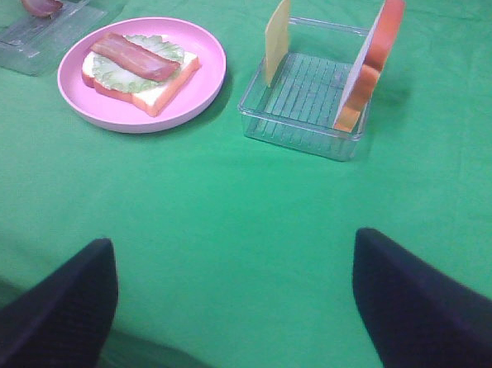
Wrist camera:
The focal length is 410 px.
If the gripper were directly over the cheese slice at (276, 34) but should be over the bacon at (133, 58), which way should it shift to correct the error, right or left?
left

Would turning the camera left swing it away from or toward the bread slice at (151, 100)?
toward

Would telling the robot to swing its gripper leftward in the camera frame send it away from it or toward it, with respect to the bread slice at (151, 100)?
toward it

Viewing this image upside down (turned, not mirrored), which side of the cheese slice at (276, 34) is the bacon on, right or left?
right

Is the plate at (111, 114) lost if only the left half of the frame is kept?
no

